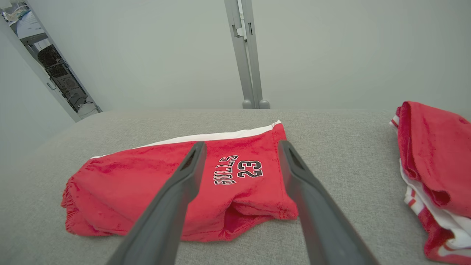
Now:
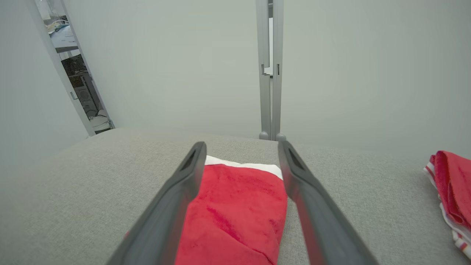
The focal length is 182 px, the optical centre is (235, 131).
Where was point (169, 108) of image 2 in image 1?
[149, 86]
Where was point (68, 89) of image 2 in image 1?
[43, 80]
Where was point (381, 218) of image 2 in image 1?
[333, 178]
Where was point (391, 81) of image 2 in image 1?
[372, 28]
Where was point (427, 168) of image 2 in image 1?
[393, 122]
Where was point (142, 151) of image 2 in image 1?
[113, 134]
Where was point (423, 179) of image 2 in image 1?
[390, 133]
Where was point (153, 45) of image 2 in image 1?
[117, 19]
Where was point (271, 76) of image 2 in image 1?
[245, 39]
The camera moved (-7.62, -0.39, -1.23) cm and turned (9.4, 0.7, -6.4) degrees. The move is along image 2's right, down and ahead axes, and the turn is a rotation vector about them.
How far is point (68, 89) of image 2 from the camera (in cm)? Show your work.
Same point in image 1: (43, 80)
Lens distortion: too large to triangulate
Estimated depth ~ 80.0 cm
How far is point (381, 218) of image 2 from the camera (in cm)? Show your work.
Same point in image 1: (333, 178)
Lens distortion: too large to triangulate
Estimated depth ~ 22.1 cm
